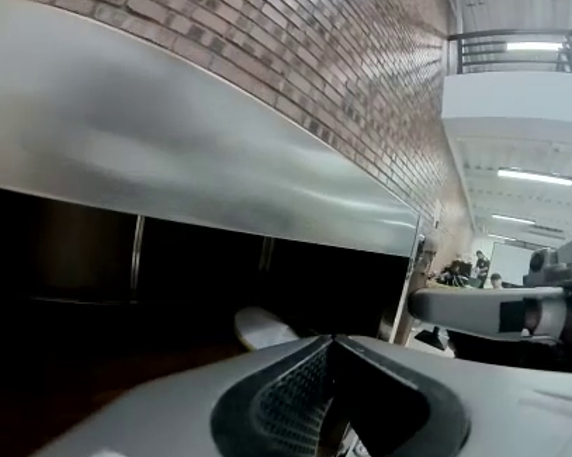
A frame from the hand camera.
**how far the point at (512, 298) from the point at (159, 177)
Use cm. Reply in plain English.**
That's roughly 20.6cm.

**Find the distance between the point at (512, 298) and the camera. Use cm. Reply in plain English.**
The camera is 8.0cm from the point at (512, 298).

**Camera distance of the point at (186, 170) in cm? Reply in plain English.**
Roughly 10.3cm.

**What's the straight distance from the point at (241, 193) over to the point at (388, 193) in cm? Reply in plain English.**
19.2cm

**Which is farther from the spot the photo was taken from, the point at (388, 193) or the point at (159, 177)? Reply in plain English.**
That would be the point at (388, 193).

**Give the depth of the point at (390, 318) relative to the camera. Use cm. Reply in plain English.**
Somewhere near 34.7cm.

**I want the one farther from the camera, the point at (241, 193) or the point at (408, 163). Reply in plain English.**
That's the point at (408, 163).

